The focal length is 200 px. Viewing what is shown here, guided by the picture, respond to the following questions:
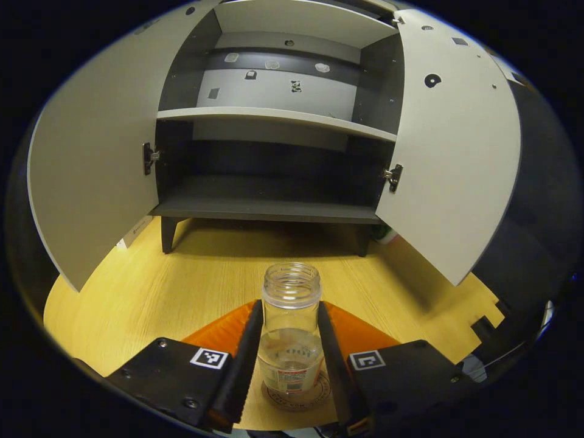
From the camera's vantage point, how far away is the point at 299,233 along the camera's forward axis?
1.731ft

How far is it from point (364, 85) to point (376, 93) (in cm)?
8.7

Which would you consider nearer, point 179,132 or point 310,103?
point 179,132

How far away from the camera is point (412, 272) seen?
414mm

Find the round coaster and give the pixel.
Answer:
(313, 393)

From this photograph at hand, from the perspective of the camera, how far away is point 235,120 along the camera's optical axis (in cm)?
45.8

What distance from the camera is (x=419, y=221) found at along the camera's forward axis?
259 millimetres

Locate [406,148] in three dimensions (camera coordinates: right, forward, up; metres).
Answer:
(0.203, 0.283, 0.143)

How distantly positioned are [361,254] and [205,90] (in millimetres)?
688

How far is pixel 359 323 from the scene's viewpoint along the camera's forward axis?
0.352 ft

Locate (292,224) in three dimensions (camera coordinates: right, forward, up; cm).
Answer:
(0.3, 56.6, -1.9)

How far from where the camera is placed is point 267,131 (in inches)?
19.18

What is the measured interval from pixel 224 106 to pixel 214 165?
0.687ft

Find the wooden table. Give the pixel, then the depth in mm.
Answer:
[160,292], 283 mm

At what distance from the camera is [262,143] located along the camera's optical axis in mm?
500

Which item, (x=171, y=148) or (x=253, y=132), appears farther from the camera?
(x=253, y=132)

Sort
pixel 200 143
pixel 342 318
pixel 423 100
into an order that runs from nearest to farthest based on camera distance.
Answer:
1. pixel 342 318
2. pixel 423 100
3. pixel 200 143

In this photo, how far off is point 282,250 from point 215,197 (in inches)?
8.15

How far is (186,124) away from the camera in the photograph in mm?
380
